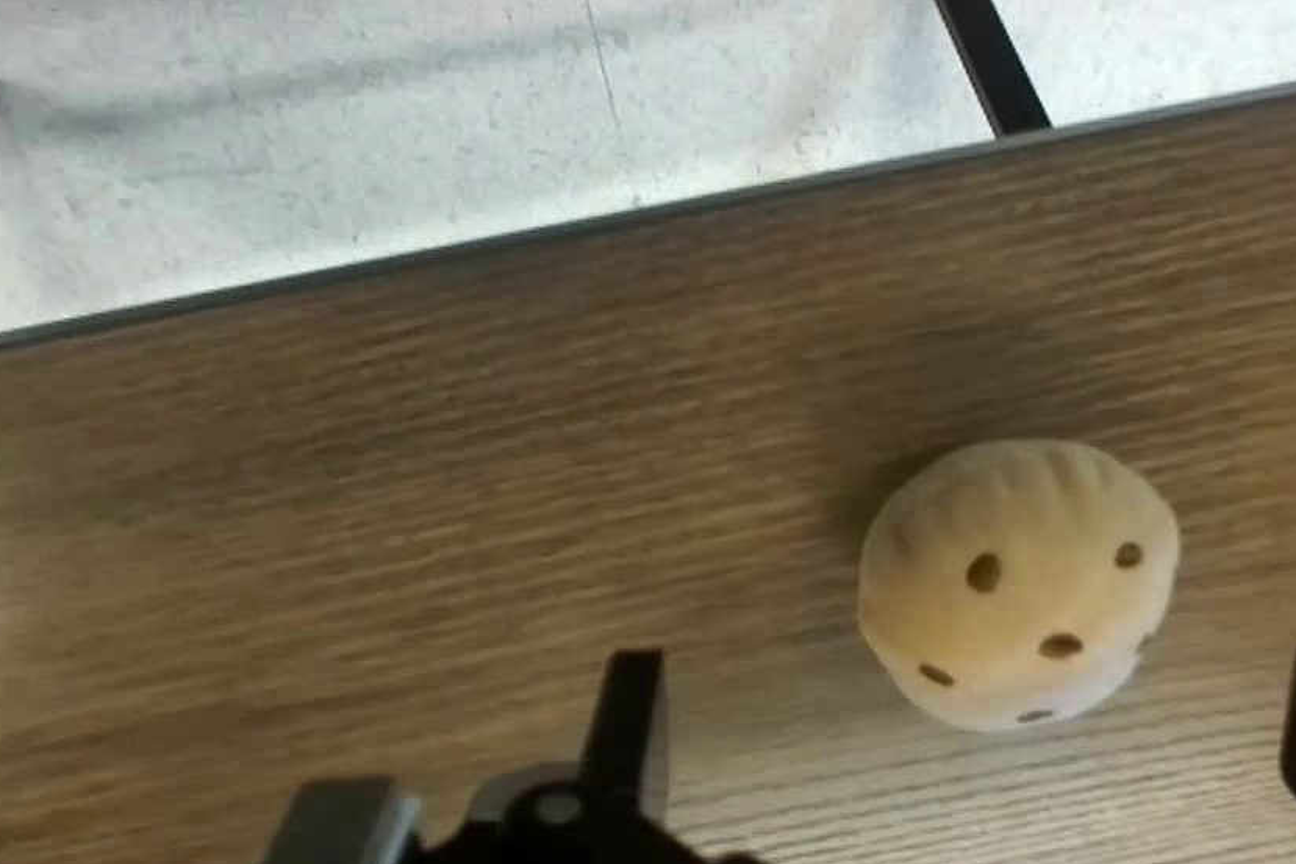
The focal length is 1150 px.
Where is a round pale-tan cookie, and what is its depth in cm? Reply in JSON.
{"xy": [1018, 583], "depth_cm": 17.0}
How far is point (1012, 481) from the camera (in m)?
0.172
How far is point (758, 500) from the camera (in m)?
0.197
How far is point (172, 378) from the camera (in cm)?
17.8
